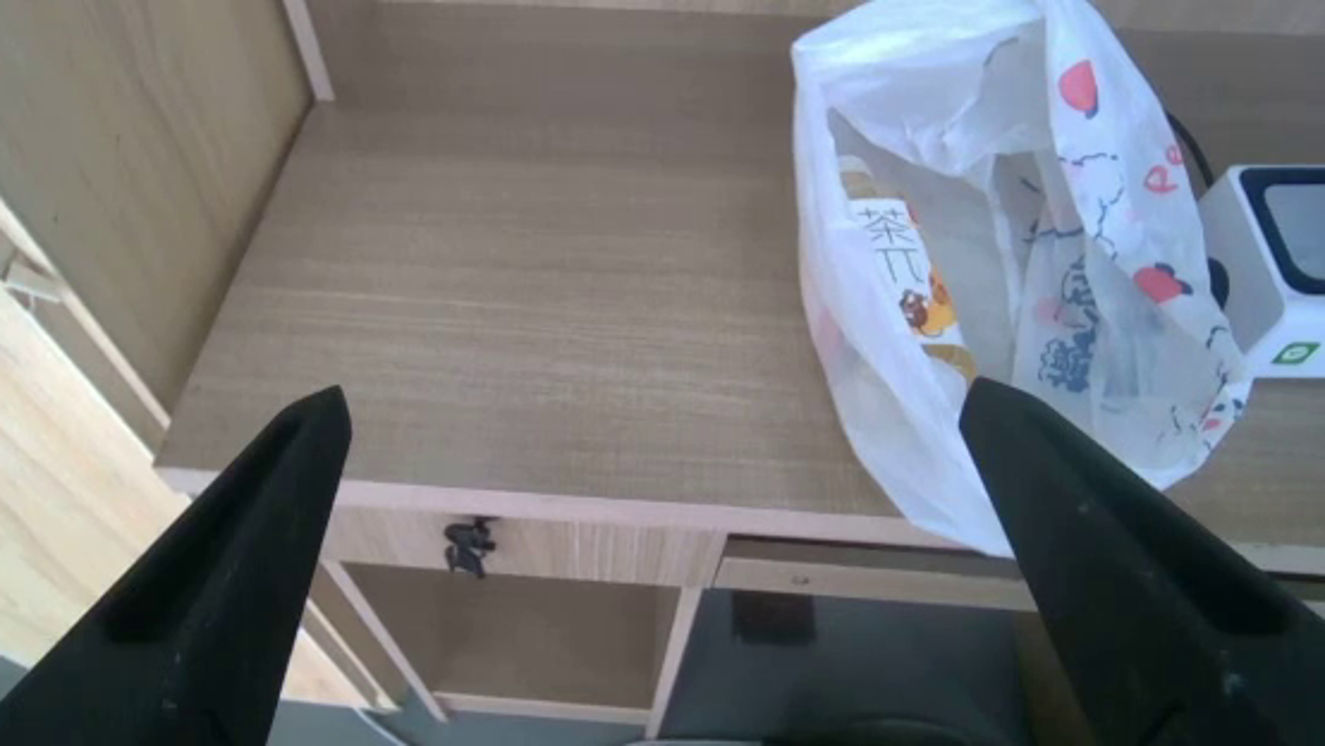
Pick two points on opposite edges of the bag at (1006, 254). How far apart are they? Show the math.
Real size ≈ 22.8 cm
Opposite edges: (806, 322), (1194, 192)
Apparent size = sqrt((1194 - 806)^2 + (322 - 192)^2) = 409 px
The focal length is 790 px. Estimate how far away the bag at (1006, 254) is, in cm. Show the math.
Distance from the camera = focal length * real size / apparent size = 790 * 22.8 / 409 = 44.0 cm
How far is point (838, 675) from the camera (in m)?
1.078
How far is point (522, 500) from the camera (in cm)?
41.9
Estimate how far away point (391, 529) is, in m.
0.491
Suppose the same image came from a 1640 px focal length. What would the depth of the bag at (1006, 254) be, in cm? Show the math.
Distance from the camera = focal length * real size / apparent size = 1640 * 22.8 / 409 = 91.4 cm
